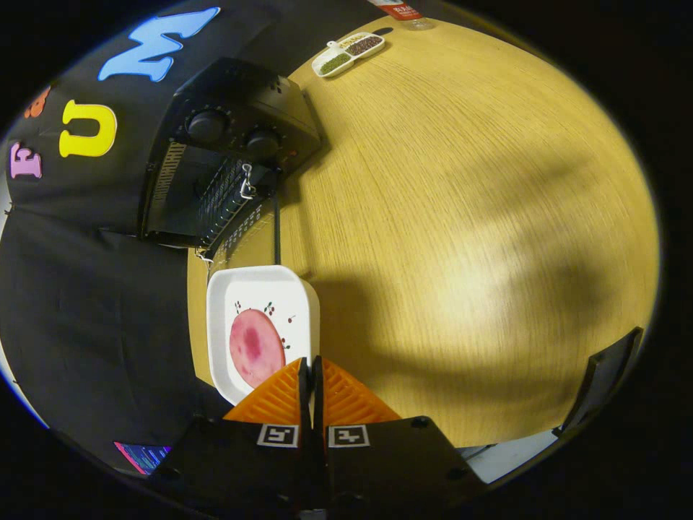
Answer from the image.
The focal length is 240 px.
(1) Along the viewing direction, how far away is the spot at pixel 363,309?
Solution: 21.4 centimetres
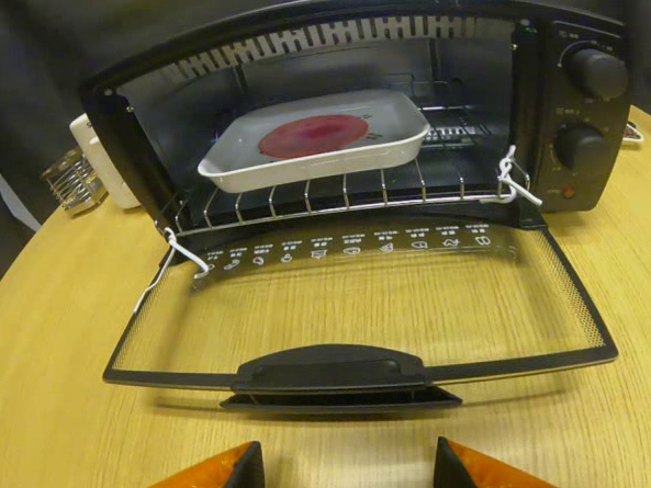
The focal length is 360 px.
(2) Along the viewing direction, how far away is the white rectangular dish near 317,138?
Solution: 24.1 centimetres
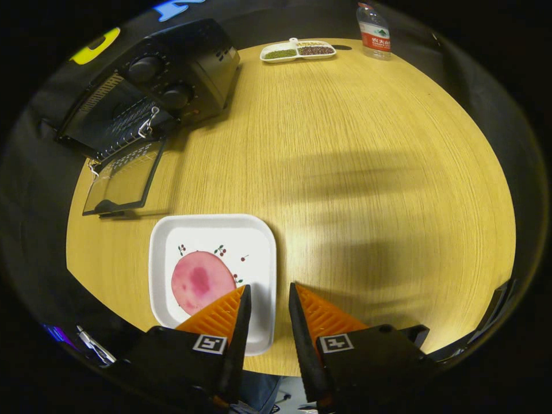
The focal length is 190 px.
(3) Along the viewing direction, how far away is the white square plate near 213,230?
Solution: 18.4 centimetres
